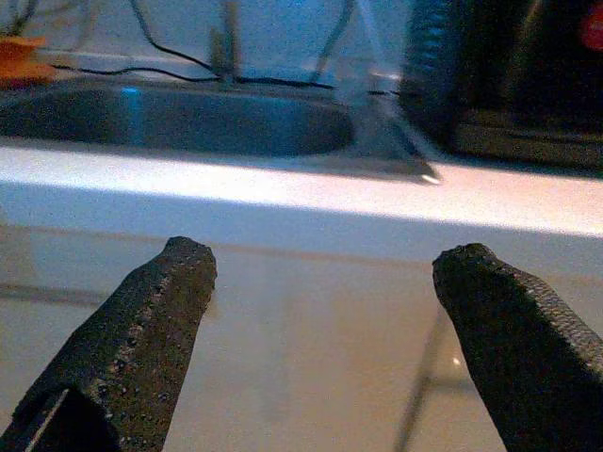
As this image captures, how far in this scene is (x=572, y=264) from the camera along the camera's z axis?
0.25m

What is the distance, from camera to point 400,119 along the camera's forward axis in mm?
518

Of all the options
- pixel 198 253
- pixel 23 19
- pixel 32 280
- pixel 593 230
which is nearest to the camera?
pixel 198 253

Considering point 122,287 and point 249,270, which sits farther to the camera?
point 249,270

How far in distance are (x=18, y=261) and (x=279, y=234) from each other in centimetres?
20.3

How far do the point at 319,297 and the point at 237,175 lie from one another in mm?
109

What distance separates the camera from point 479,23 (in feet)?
1.06

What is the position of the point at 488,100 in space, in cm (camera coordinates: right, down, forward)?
(17.1, -10.8, 33.8)

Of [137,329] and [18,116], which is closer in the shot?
[137,329]

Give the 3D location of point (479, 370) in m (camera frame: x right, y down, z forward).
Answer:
(0.041, 0.034, 0.085)

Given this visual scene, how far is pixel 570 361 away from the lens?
61mm

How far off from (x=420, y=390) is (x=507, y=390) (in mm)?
290

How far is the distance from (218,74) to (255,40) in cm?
9.4

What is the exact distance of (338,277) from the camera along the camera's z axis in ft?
0.90

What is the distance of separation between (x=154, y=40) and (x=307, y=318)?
63.1cm

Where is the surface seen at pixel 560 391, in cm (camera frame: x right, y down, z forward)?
(4.3, 2.8, 6.2)

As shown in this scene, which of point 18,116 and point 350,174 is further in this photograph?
point 18,116

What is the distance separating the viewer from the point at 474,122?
1.127 feet

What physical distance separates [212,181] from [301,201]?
66mm

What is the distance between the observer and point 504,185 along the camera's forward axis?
0.981ft

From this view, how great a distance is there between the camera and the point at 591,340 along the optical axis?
6.3cm

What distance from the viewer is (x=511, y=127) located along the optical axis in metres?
0.34

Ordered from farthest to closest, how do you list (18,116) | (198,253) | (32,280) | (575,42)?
1. (18,116)
2. (575,42)
3. (32,280)
4. (198,253)
